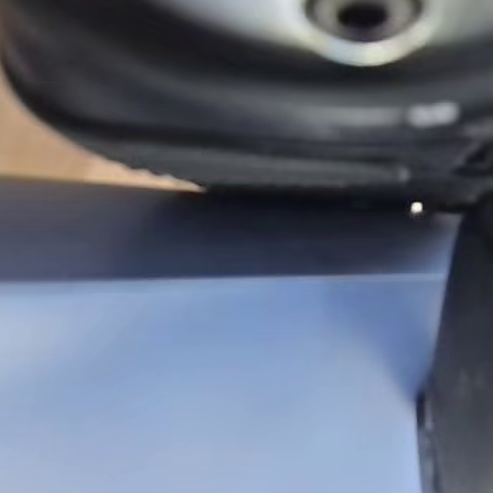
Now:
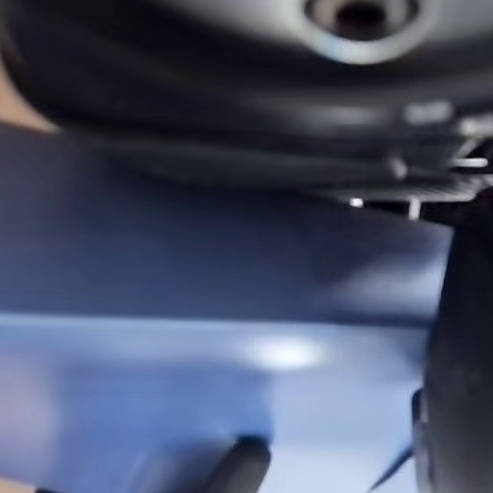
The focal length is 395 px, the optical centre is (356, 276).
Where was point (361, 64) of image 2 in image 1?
moved
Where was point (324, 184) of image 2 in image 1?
on the gripper
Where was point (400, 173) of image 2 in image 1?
on the gripper
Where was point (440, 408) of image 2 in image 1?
on the gripper
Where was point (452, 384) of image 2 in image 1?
on the gripper
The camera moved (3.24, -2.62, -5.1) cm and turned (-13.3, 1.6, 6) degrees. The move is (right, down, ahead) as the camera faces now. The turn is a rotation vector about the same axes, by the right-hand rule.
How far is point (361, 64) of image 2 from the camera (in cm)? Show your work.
In image 1: it moved, so can't triangulate
Depth by eye ≈ 5.2 cm
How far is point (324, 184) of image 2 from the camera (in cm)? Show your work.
In image 1: it moves with the camera, so can't triangulate
Depth by eye ≈ 7.3 cm
